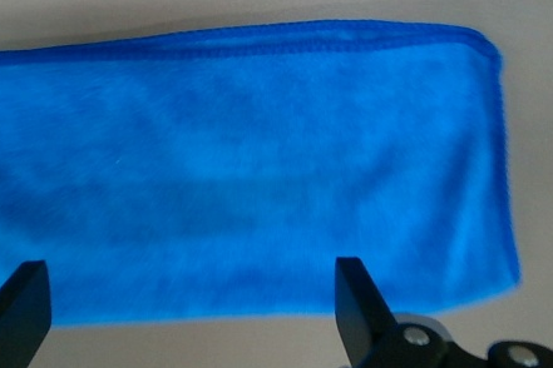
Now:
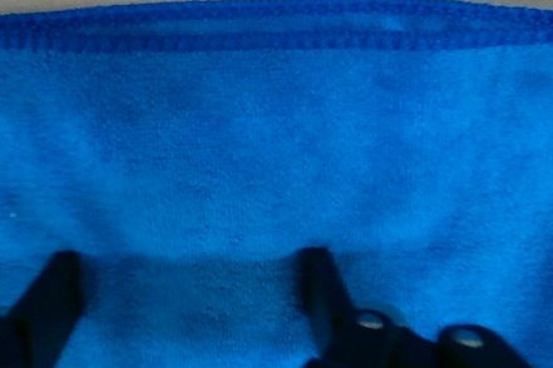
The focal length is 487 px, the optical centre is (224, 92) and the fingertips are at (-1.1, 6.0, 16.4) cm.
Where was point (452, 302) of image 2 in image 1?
[390, 200]
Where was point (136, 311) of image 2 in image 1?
[197, 214]
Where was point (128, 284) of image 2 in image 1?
[191, 198]
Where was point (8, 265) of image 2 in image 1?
[115, 191]
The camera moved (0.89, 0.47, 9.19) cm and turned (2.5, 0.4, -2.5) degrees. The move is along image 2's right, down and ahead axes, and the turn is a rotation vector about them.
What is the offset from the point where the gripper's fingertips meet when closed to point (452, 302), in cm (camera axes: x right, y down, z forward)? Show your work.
Match in image 1: (390, 200)
Lens distortion: small
Corrected for the turn = (390, 200) rotated by (-2.5, -0.4, 2.5) degrees = (383, 229)
Disparity in y = 229 − 302 = -73 px
Pixels from centre = 229 − 92 = 137 px
Depth = (focal length × move down − pixels from centre × move ahead) ÷ disparity = (487 × 0.47 − 137 × 9.19) ÷ (-73) = (228.89 − 1259.03) ÷ (-73) = -1030.14 ÷ (-73) = 14.1 cm
Right of the camera ≈ 6.7 cm
Down from the camera ≈ 6.2 cm
From the fingertips = (right, down, depth) − fingertips = (6.7, 6.2, 14.1) − (-1.1, 6.0, 16.4) = (7.8, 0.2, -2.3) cm
Between the fingers? no
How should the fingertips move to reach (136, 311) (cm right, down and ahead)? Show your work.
Match in image 1: (197, 214)
Lens distortion: small
Corrected for the turn = (197, 214) rotated by (-2.5, -0.4, 2.5) degrees = (187, 236)
Disparity in y = 236 − 311 = -75 px
Pixels from centre = 236 − 92 = 144 px
Depth = (focal length × move down − pixels from centre × move ahead) ÷ disparity = (487 × 0.47 − 144 × 9.19) ÷ (-75) = (228.89 − 1323.36) ÷ (-75) = -1094.47 ÷ (-75) = 14.6 cm
Right of the camera = (x − centre x) × depth ÷ focal length = (136 − 224) × 14.6 ÷ 487 = -2.6 cm
Down from the camera = (y − centre y) × depth ÷ focal length = (311 − 92) × 14.6 ÷ 487 = 6.6 cm
From the fingertips = (right, down, depth) − fingertips = (-2.6, 6.6, 14.6) − (-1.1, 6.0, 16.4) = (-1.5, 0.6, -1.8) cm
Between the fingers? yes
